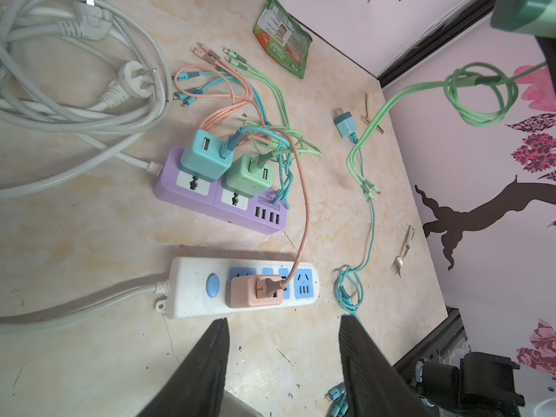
Query: In this shot, which object is closer to the gripper's fingertips, the purple power strip @ (220, 202) or the white power strip @ (194, 285)?
Result: The white power strip
Query: Would the pink adapter @ (255, 290) be too far away for the gripper fingertips to reach if they can move at most 20 cm in a straight line?
Result: No
